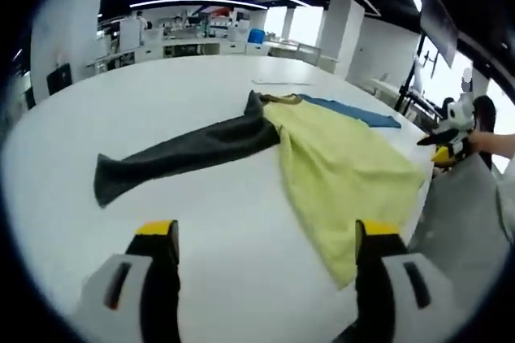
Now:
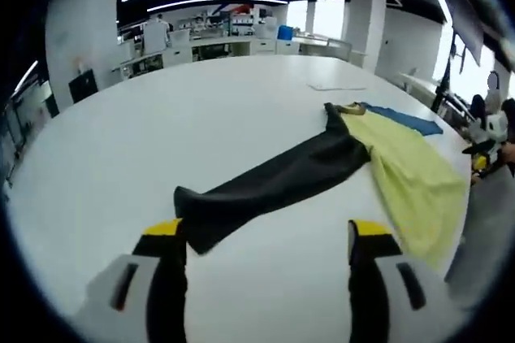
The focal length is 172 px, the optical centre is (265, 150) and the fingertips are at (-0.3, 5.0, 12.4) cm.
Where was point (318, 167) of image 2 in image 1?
[216, 142]
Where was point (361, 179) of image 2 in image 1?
[263, 157]
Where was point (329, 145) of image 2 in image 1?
[233, 124]
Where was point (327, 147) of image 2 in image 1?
[231, 126]
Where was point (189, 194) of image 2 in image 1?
[106, 160]
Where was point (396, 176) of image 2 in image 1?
[312, 159]
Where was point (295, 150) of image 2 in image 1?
[203, 129]
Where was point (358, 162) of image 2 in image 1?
[266, 142]
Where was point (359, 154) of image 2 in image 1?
[267, 134]
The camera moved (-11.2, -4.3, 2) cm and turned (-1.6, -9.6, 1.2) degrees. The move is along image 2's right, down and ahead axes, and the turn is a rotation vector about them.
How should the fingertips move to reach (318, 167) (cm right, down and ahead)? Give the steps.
In image 1: (216, 142)
Lens distortion: small
Without the rotation = (216, 142) rotated by (1.6, 9.6, -1.2) degrees = (246, 138)
Disparity in x = 246 - 318 = -72 px
Pixels from centre = 246 - 265 = -19 px
Depth = (focal length × move right - pixels from centre × move ahead) / disparity = (172 × (-11.2) - (-19) × 2) / (-72) = (-1926.4 - (-38)) / (-72) = -1888.4 / (-72) = 26.2 cm
Right of the camera ≈ 8.5 cm
Down from the camera ≈ 2.7 cm
Offset = (right, down, depth) - fingertips = (8.5, 2.7, 26.2) - (-0.3, 5.0, 12.4) = (8.8, -2.3, 13.8) cm
Would the fingertips close on that exact spot? no
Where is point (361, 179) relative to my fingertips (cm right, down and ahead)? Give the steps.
In image 1: (263, 157)
Lens distortion: too large to triangulate
Estimated depth ≈ 24.2 cm
Right of the camera ≈ 15.4 cm
Down from the camera ≈ 4.7 cm
Offset = (right, down, depth) - fingertips = (15.4, 4.7, 24.2) - (-0.3, 5.0, 12.4) = (15.7, -0.3, 11.8) cm
Would the fingertips close on that exact spot? no
